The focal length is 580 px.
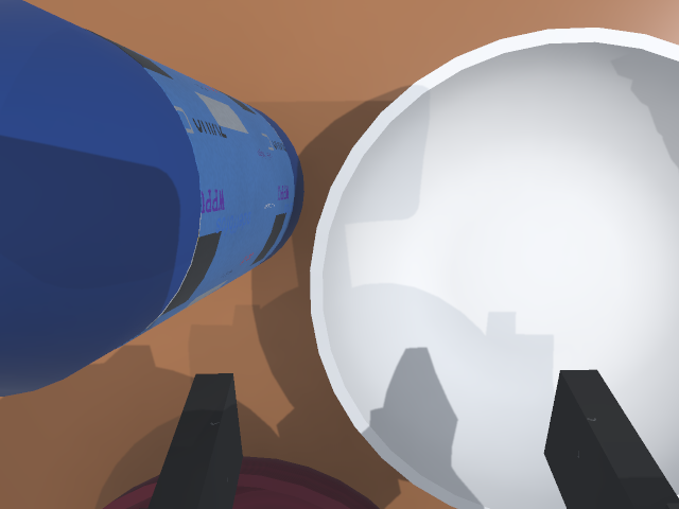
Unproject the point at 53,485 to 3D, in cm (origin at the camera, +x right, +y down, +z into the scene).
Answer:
(-9.2, 7.4, 18.8)

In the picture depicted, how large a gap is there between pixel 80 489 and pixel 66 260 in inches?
6.19

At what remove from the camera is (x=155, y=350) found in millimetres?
178

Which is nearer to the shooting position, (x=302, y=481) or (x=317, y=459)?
(x=302, y=481)

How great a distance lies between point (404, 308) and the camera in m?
0.160

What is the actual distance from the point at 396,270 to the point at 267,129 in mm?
51

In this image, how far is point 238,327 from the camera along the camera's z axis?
0.174 meters

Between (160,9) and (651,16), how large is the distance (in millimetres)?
133

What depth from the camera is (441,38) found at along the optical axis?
0.513 feet

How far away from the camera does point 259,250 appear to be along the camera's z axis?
0.431ft

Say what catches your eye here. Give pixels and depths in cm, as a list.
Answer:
- bowl [562,264]: 15.7 cm
- bottle [63,195]: 5.8 cm

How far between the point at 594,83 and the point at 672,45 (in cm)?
1.8

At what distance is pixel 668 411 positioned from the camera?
14.7 centimetres

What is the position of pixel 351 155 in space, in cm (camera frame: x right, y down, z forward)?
(0.3, -2.2, 13.2)

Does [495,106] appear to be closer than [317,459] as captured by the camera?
Yes

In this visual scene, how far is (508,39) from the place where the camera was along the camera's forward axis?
0.125 metres

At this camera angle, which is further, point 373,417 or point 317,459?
point 317,459

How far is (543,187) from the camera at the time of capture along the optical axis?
6.08 inches
